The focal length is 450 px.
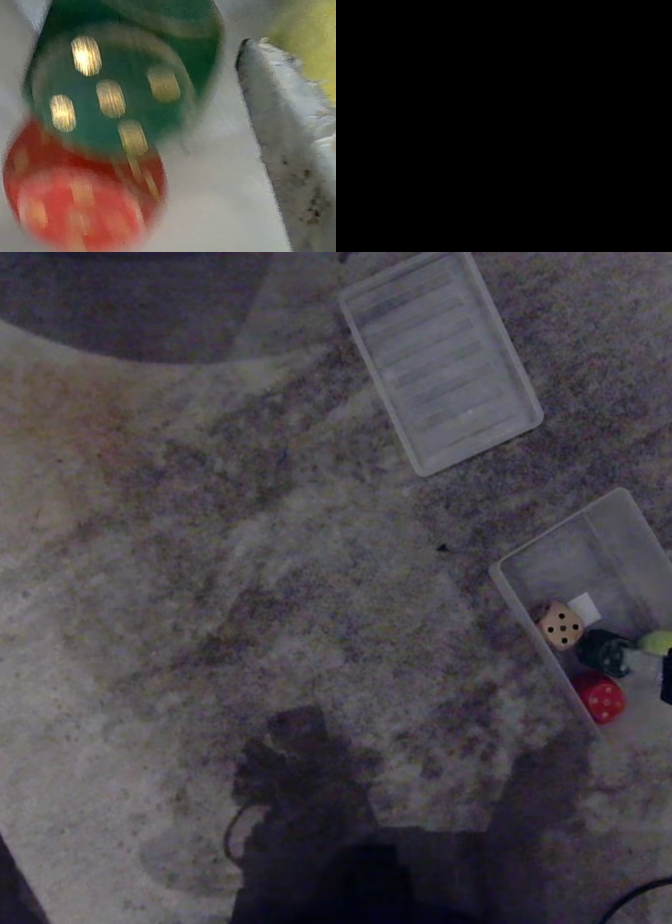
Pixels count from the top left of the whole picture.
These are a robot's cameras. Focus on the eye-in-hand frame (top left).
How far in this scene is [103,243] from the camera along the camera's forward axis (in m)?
0.17

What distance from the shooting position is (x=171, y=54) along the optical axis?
124 millimetres

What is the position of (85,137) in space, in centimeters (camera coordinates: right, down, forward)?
(-2.4, 0.4, 13.0)

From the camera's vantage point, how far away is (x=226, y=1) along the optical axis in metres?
0.17

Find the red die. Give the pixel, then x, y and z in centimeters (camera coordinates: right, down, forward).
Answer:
[77,197], at (-3.1, 2.4, 15.2)

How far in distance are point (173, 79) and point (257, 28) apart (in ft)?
0.20

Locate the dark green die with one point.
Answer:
[126,80]

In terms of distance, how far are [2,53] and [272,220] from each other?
6.17 inches

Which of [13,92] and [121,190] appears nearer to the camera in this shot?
[121,190]

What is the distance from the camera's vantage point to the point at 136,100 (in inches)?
4.88

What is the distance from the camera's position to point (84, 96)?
0.402 ft

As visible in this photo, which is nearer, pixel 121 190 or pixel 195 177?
pixel 121 190

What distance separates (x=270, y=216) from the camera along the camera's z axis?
0.24 meters

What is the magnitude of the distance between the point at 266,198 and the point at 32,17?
0.463 feet

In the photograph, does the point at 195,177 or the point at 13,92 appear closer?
the point at 13,92

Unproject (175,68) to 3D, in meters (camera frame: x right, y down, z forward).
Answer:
(0.002, -0.016, 0.124)

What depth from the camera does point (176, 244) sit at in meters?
0.26

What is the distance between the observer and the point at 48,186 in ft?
0.49

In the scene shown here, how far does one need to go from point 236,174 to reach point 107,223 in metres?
0.08
